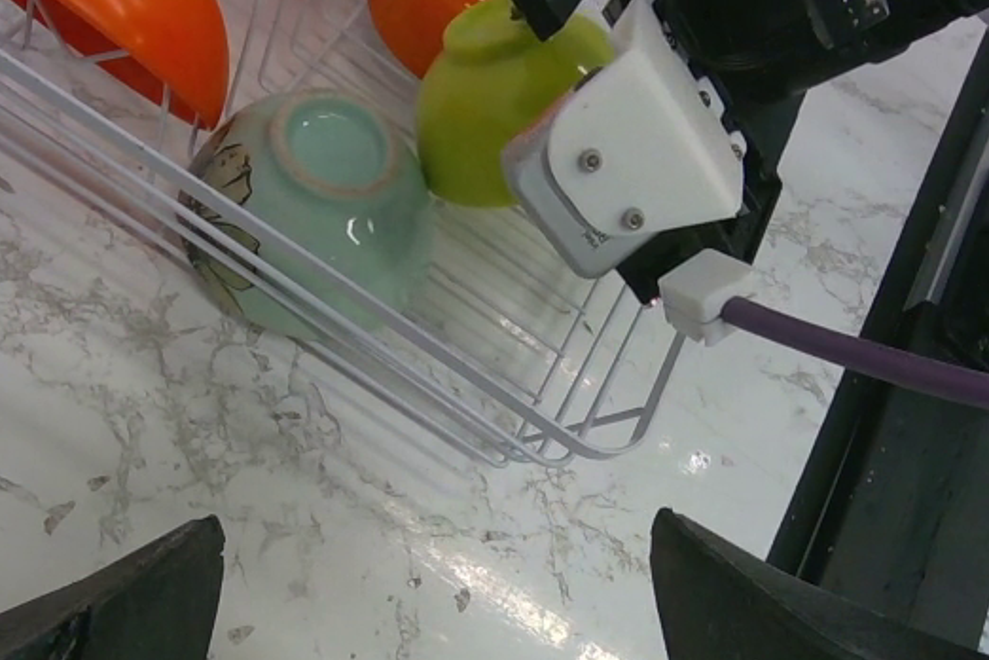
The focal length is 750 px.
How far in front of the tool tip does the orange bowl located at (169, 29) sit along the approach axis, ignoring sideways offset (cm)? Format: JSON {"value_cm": 20.6}
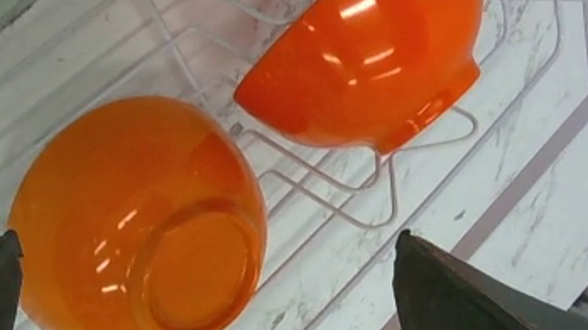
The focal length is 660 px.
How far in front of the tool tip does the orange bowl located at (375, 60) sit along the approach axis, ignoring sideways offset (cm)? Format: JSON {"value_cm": 9.5}
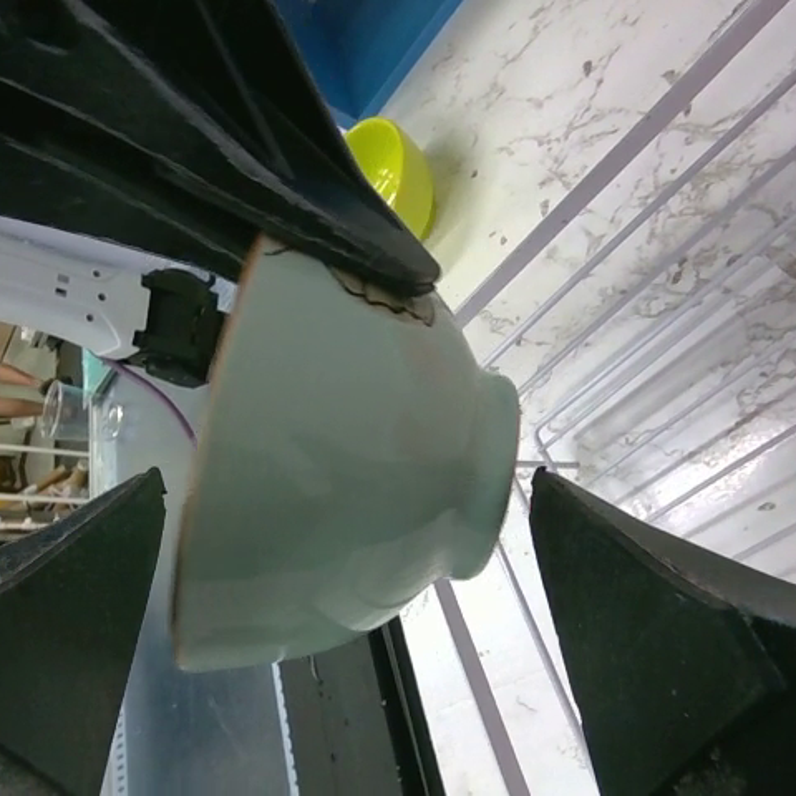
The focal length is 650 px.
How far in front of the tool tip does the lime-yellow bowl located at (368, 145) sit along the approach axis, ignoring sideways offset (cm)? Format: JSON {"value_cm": 37.0}
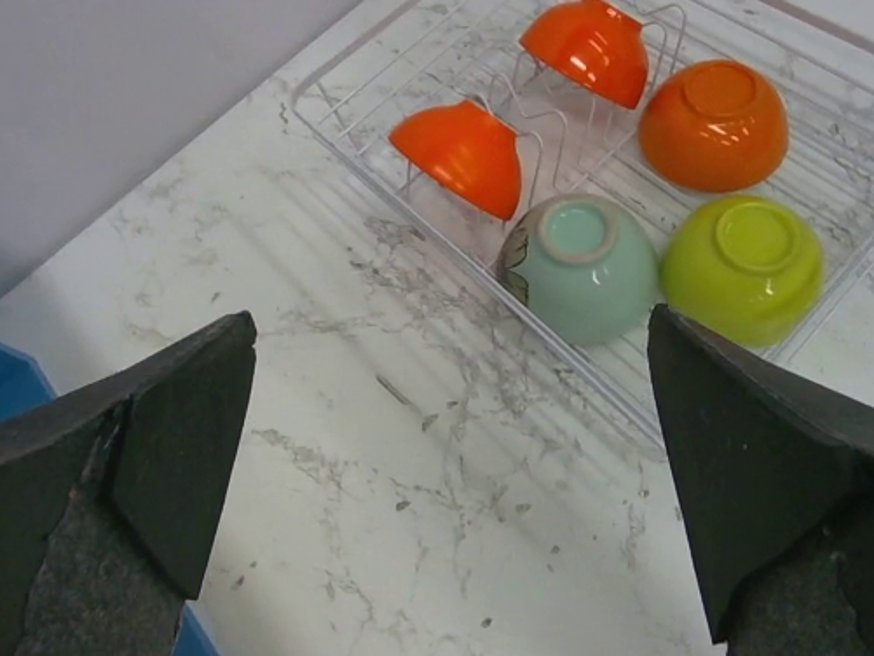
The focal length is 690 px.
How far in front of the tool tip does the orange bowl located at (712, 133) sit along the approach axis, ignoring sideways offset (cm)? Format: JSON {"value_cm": 30.3}
